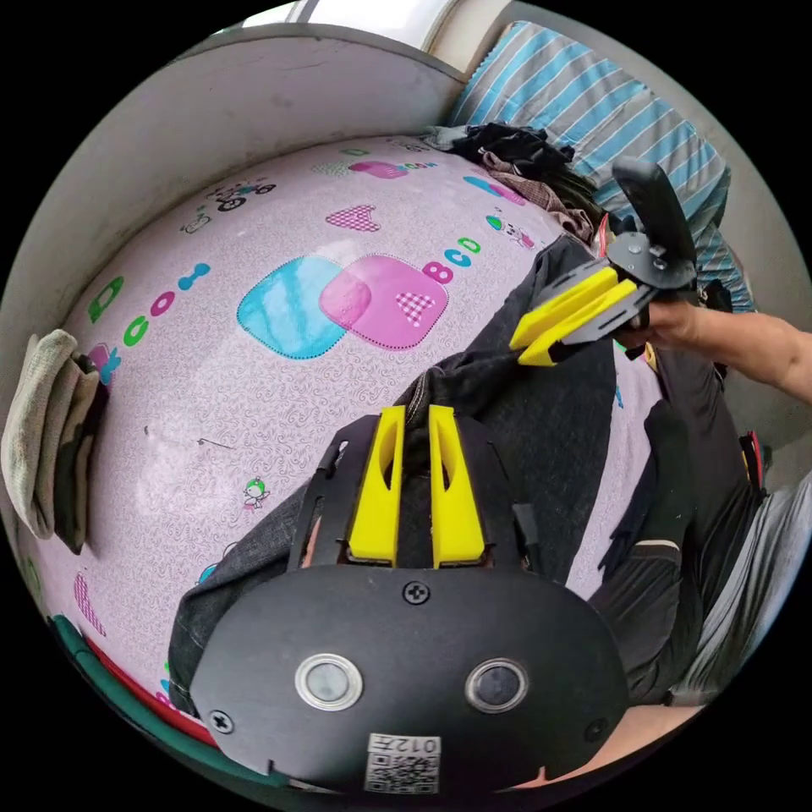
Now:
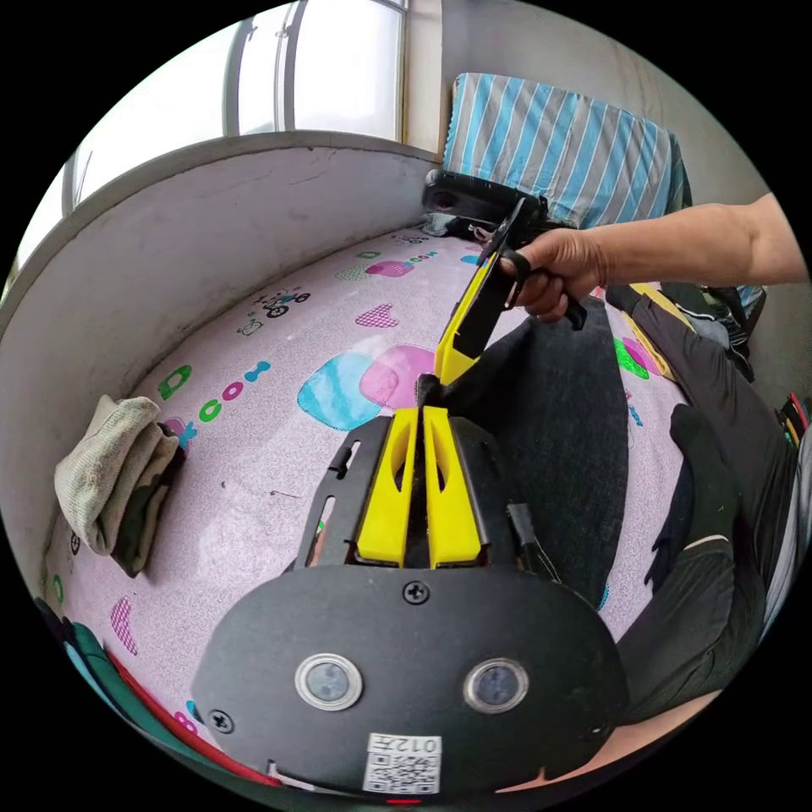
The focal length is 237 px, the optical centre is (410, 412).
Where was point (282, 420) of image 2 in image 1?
[216, 341]
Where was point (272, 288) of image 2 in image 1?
[232, 180]
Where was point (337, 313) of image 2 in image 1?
[305, 208]
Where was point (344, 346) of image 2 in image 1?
[306, 247]
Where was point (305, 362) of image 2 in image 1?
[254, 264]
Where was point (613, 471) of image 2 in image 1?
[593, 451]
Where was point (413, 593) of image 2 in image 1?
on the gripper
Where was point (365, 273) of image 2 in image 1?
[348, 169]
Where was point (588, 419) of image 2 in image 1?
[578, 389]
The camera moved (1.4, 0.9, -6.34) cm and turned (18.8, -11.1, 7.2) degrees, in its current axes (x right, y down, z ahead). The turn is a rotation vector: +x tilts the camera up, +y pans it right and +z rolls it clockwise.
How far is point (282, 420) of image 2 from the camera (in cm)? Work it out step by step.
Match in image 1: (216, 341)
Lens distortion: too large to triangulate
Depth ≈ 29.0 cm
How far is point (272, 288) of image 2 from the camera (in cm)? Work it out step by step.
Match in image 1: (232, 180)
Lens distortion: too large to triangulate
Depth ≈ 55.7 cm
